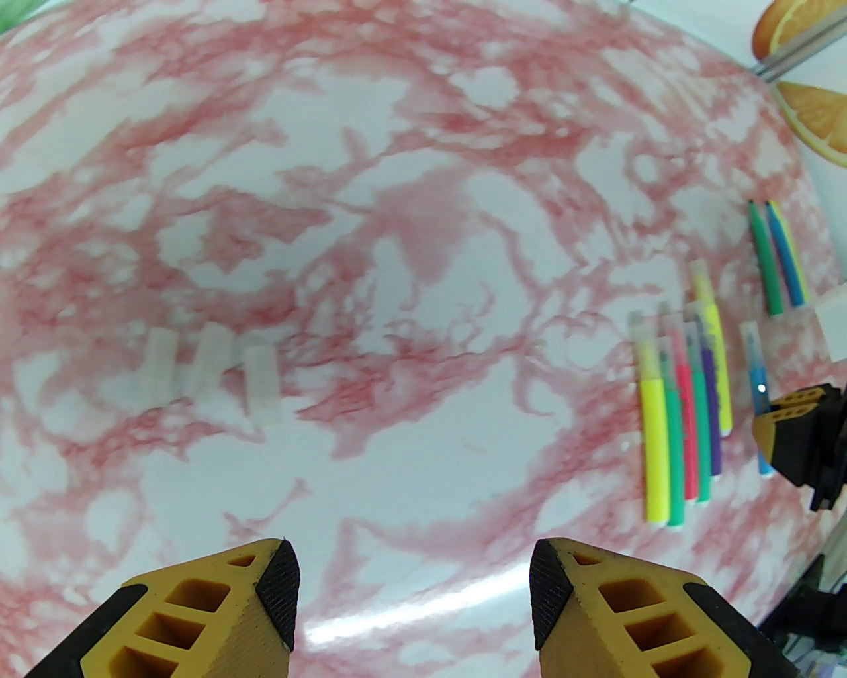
When the gripper slides sideways to push the green pen at (759,232), which side of the gripper trails, right or left, from the camera's view? Answer: Left
If I poke the green pen at (759,232) on its left side, will it slide toward the centre of the photo? Answer: No
In the camera view, which side of the translucent pen cap at (645,342), left or right, faces away from the gripper? Answer: Right
If the image were rotated by two quarter turns, would the yellow pen at (704,290) sit on the left or right? Answer: Left
